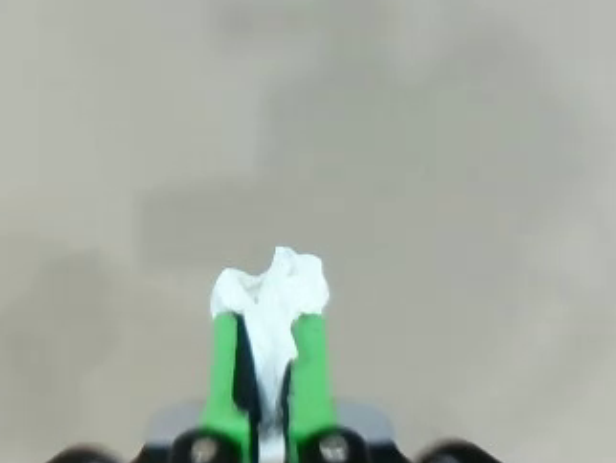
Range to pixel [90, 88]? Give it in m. Roughly 0.239 m from the viewpoint.
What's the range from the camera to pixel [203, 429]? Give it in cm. Looks like 10.2 cm.
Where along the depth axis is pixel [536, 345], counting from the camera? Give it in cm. Around 26.7 cm.
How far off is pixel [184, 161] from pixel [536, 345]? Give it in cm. Close to 15.4 cm.
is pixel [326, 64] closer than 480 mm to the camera yes
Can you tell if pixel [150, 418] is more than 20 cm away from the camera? yes
